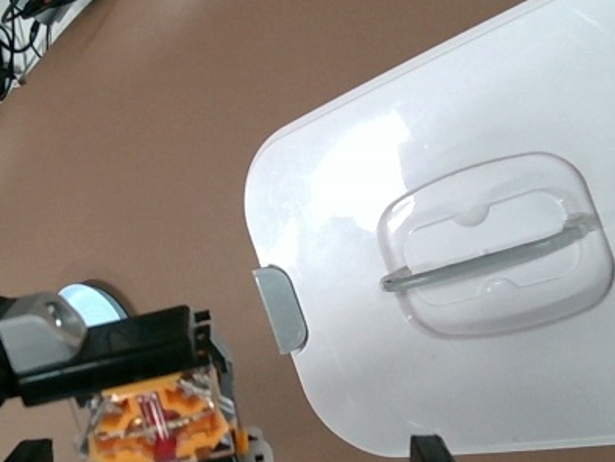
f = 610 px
(1) Am I right that the switch at pixel column 159, row 420 is closer to the camera than the spot at column 133, row 205, or not? True or false?
Solution: True
(2) Please tell me whether the spot at column 181, row 387 or the spot at column 484, row 102 is farther from the camera.
Solution: The spot at column 484, row 102
(3) distance from the switch at pixel column 159, row 420 to the spot at column 133, row 205? A rough figure will do.
Solution: ~57 centimetres
(4) From this vantage point, how far off is the spot at column 297, row 277? A rough figure will do.
Solution: ~43 centimetres
(5) depth check: the spot at column 11, row 241 beyond the spot at column 316, row 119? True or false?
Solution: True
